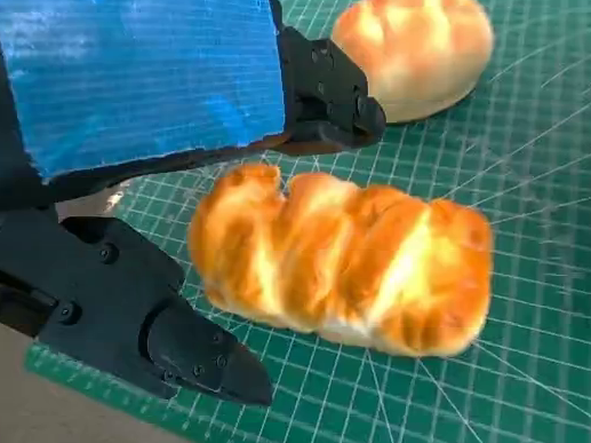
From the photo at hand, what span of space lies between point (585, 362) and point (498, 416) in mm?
37

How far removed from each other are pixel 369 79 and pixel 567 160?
95mm

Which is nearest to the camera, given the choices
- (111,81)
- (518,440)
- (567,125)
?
(111,81)

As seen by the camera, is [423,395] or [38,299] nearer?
[38,299]

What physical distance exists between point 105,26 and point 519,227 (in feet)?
0.584

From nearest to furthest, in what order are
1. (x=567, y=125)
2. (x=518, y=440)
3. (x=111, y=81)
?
(x=111, y=81) < (x=518, y=440) < (x=567, y=125)

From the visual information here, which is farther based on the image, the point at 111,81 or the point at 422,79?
the point at 422,79

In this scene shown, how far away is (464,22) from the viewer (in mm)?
201

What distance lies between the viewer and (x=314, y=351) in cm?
17.6

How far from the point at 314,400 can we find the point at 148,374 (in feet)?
0.311

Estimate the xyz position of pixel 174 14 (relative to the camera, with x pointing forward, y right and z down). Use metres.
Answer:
(0.068, -0.019, -0.032)

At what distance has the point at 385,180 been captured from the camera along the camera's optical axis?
0.698 feet

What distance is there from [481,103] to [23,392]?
0.253m

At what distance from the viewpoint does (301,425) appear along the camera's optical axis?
0.163 m

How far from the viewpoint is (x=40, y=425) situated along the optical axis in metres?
0.181

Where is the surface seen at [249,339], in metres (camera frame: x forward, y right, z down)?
(0.183, -0.019, 0.048)

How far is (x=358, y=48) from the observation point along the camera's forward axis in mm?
202

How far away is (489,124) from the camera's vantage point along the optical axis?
0.719 feet

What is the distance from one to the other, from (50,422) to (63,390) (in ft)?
0.042

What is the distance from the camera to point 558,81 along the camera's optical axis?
0.741ft

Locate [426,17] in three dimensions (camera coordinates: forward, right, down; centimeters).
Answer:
(19.8, 5.8, -9.0)

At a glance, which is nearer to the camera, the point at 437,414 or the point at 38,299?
the point at 38,299

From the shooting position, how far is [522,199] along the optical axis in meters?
0.195
